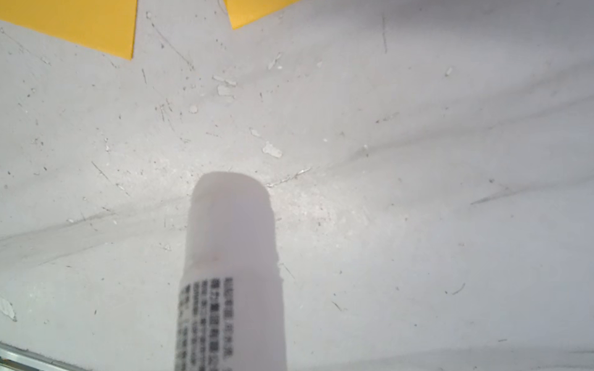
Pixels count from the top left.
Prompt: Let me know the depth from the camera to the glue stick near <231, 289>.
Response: 87mm.

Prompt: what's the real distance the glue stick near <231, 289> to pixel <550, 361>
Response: 209mm.

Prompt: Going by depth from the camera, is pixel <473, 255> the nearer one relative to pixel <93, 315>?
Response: Yep.

